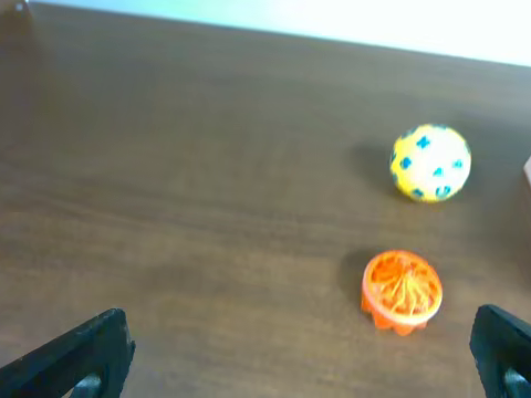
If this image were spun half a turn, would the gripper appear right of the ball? yes
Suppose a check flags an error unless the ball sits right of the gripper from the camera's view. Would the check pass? yes
